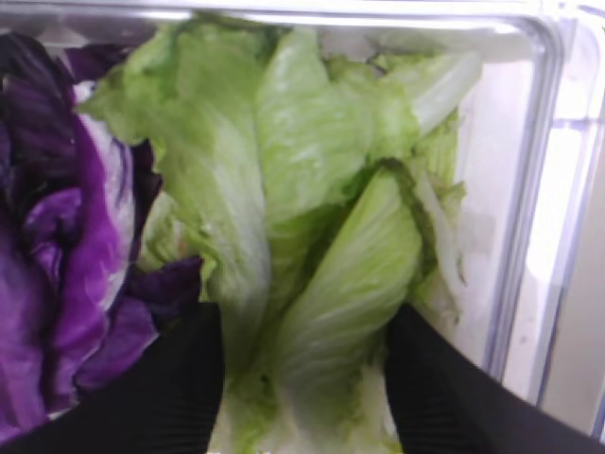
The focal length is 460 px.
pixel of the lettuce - x=312, y=246
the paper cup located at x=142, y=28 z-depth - Not in frame
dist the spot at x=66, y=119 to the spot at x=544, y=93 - 12.0 centimeters
